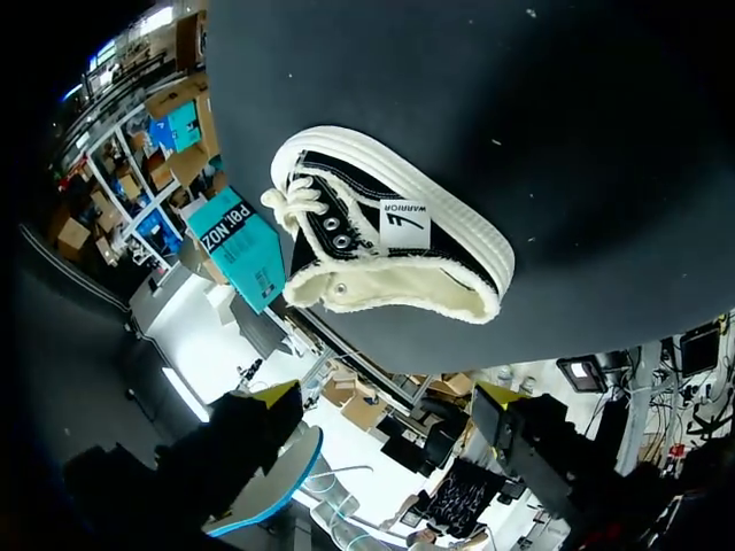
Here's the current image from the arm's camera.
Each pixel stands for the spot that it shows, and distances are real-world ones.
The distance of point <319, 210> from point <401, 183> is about 6 cm.
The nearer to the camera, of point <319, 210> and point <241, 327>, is point <319, 210>.
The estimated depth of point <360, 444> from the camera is 267 cm.
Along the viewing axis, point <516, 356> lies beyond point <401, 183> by 10 cm.
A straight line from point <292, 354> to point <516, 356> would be 312 cm long.
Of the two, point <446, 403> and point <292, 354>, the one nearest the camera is point <446, 403>.
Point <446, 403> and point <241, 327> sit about 273 cm from each other.
